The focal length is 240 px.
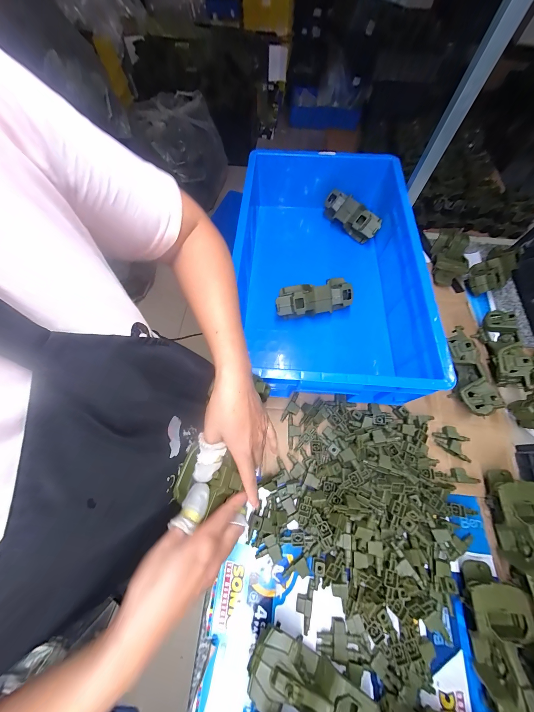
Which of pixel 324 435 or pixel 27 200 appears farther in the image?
pixel 324 435

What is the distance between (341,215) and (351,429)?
0.600 metres

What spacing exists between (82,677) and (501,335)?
2.598 ft

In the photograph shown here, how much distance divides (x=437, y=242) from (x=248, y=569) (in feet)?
2.958

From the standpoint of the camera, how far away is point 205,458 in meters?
0.255

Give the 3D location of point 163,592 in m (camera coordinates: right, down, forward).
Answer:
(-0.082, 0.187, 0.190)

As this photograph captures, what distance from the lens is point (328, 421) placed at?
499 millimetres

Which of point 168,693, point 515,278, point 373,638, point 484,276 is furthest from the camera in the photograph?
point 168,693

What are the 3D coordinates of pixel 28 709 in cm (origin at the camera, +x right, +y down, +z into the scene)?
(-15.5, 22.9, 15.5)

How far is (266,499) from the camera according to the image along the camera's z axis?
455mm

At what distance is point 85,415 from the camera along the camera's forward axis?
0.158 m

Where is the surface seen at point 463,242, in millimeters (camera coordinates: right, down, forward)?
(529, -305, 645)

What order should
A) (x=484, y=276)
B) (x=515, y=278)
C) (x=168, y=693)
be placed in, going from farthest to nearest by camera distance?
(x=168, y=693), (x=515, y=278), (x=484, y=276)

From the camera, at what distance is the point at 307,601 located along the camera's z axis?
1.274 feet

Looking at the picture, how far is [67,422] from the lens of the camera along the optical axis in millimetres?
149

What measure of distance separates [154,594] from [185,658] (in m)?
1.114

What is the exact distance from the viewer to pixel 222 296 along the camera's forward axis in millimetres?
279

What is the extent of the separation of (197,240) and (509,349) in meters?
0.651

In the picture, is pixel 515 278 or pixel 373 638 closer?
pixel 373 638

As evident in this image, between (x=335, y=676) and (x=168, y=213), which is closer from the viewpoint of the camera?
(x=168, y=213)

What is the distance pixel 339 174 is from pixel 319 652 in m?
1.008

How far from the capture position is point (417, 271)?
0.492 meters

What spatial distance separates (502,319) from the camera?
53.9 centimetres
